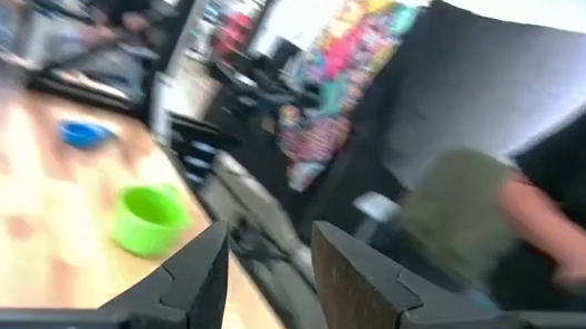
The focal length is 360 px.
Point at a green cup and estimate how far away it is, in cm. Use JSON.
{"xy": [144, 232], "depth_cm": 37.4}
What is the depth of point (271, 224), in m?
2.780
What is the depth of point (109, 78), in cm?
77.6
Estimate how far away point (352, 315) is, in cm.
7.8
